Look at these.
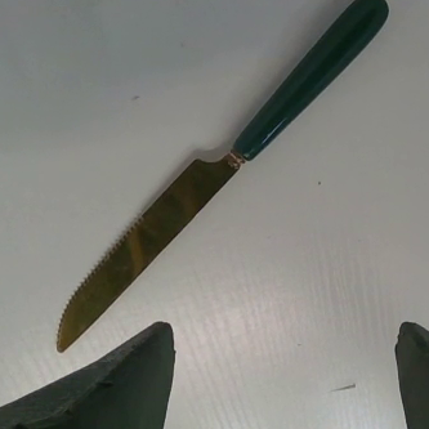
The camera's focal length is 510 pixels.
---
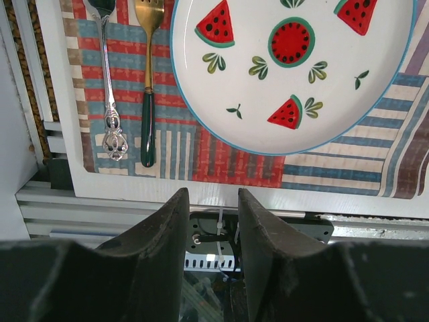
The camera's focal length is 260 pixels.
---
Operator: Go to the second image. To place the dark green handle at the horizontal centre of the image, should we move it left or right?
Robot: right
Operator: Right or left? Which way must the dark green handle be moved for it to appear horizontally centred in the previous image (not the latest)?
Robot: left
